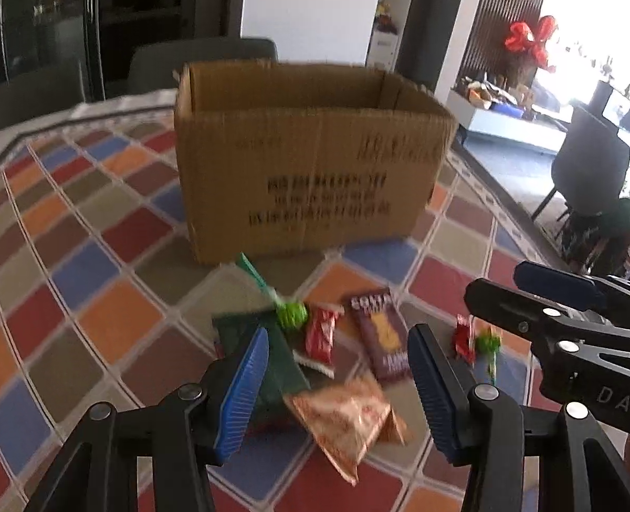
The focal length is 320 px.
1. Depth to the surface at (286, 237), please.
11.6 in
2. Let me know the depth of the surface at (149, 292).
10.5 in
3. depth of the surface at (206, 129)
7.6 in
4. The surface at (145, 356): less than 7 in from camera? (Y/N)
N
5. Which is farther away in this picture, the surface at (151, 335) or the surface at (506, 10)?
the surface at (506, 10)
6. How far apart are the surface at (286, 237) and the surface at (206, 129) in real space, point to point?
5.1 in
